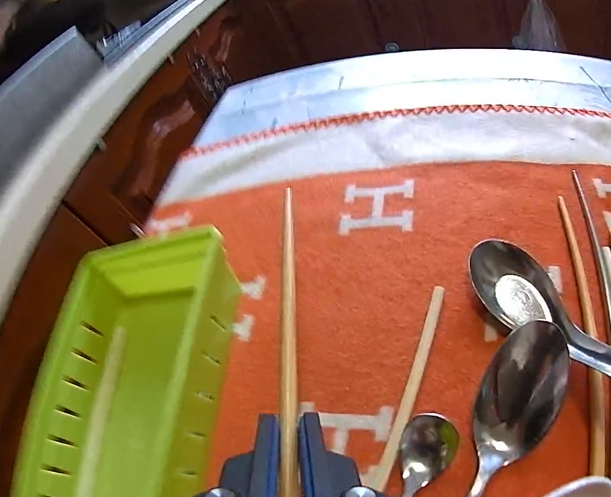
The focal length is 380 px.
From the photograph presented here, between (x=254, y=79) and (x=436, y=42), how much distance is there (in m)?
0.508

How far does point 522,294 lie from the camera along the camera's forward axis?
0.537ft

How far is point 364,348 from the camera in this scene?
0.598 ft

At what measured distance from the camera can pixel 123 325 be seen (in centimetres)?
24.7

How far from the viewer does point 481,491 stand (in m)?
0.120

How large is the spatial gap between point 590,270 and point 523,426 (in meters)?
0.102

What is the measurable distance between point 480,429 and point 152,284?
221mm

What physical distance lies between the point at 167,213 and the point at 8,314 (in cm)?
17.7

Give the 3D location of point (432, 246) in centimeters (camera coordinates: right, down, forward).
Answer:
(7.3, -0.3, 20.6)

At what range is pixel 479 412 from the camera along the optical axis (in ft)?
0.446

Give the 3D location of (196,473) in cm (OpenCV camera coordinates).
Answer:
(-5.4, 10.8, 15.3)

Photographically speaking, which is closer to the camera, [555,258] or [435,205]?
[555,258]

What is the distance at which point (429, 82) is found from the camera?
1.059 feet

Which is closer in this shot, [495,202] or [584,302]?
[584,302]

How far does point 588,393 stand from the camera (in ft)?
0.421

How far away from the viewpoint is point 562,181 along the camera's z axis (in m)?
0.205

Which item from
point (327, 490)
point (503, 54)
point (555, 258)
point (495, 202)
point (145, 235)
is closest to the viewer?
point (327, 490)

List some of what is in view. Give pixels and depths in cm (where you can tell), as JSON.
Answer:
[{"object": "tray", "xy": [162, 296], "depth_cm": 24.9}, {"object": "long wooden chopstick", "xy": [287, 296]}]
